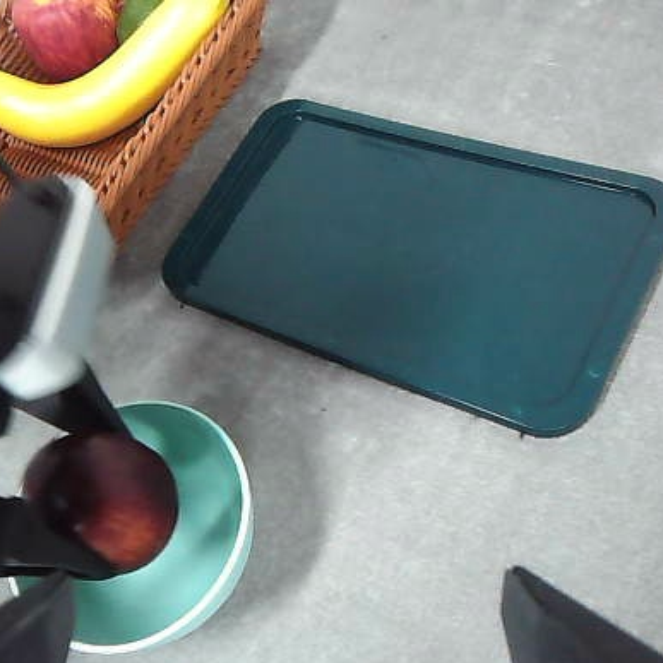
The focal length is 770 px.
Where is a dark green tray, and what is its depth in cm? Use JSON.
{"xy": [477, 274], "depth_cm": 42.6}
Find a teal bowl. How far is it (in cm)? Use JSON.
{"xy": [149, 607], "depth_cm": 36.1}
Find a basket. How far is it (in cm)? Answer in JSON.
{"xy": [127, 167], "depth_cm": 44.8}
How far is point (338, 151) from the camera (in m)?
0.49
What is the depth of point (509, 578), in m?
0.12
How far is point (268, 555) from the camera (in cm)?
38.9
